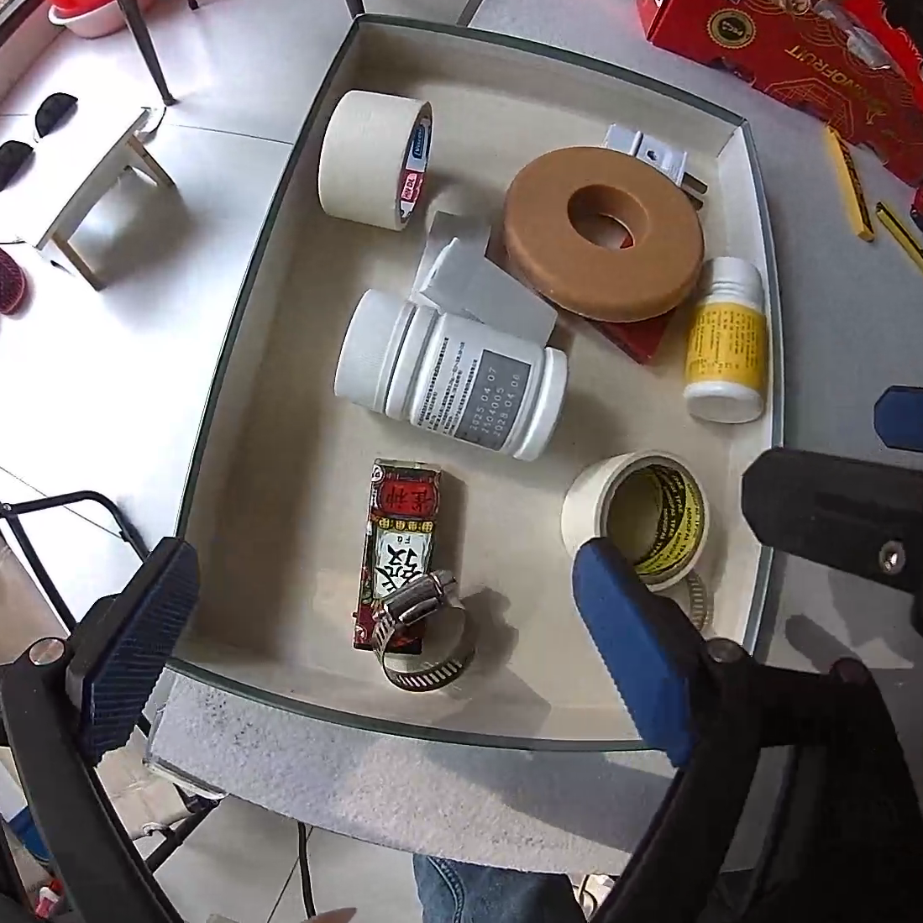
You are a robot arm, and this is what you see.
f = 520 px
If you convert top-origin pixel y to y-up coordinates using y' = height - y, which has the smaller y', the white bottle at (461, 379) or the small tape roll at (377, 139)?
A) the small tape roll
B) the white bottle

B

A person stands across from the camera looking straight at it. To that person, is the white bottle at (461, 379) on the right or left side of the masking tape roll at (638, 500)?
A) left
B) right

B

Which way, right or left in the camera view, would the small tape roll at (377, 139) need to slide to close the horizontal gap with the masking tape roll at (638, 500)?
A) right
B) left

A

